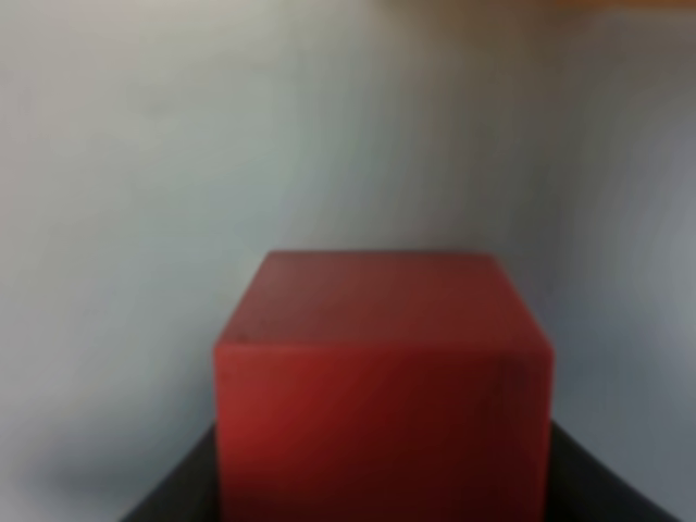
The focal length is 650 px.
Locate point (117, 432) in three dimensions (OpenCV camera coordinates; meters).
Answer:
(-0.036, 0.027, 0.105)

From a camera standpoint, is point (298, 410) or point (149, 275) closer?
point (298, 410)

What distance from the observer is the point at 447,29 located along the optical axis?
3.98 inches

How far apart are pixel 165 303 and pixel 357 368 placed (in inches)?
1.74

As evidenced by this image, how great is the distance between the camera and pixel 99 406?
0.123 m

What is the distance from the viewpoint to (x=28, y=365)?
0.386ft

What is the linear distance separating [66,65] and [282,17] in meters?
0.035

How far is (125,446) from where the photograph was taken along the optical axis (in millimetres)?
108

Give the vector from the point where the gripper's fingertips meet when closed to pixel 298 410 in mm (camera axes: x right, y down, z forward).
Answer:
(-11, -11, -32)

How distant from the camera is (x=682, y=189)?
4.50 inches

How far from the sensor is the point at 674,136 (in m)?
0.112

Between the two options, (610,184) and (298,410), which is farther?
(610,184)

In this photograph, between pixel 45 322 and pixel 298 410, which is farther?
pixel 45 322

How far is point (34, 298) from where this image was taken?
11.3 centimetres

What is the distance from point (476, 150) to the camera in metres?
0.108

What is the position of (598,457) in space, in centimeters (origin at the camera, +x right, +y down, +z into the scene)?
(5.2, 3.9, 13.6)

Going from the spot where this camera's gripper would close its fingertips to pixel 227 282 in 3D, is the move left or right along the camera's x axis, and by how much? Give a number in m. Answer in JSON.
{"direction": "left", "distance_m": 0.025}

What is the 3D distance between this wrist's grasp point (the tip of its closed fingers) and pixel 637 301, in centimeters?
5.5

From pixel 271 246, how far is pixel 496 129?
0.139 ft

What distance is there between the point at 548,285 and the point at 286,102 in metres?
0.056

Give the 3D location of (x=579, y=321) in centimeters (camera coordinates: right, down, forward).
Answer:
(4.3, 1.0, 12.2)

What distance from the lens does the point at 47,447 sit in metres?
0.125

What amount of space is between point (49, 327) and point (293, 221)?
1.83 inches
